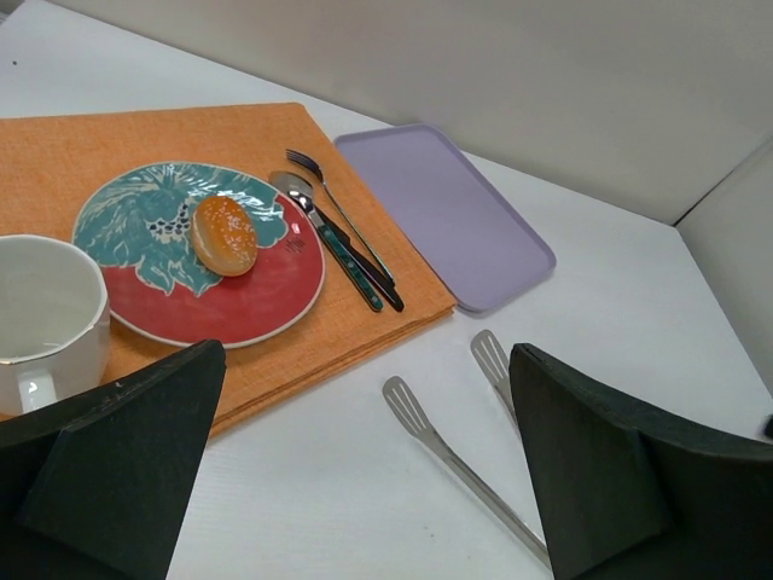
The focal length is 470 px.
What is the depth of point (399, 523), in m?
0.377
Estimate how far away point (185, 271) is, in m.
0.412
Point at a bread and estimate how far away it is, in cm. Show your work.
Location: (225, 235)
Endpoints: (224, 196), (224, 277)
Size in the image = 277 − 196 = 81 px
Actual size ≈ 7.5 cm
Distance = focal length × actual size / size in the image = 470 × 7.5 / 81 = 43.5 cm
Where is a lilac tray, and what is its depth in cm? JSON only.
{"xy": [447, 212], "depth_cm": 64.0}
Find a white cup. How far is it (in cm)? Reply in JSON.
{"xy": [42, 314], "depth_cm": 30.7}
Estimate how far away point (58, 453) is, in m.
0.076
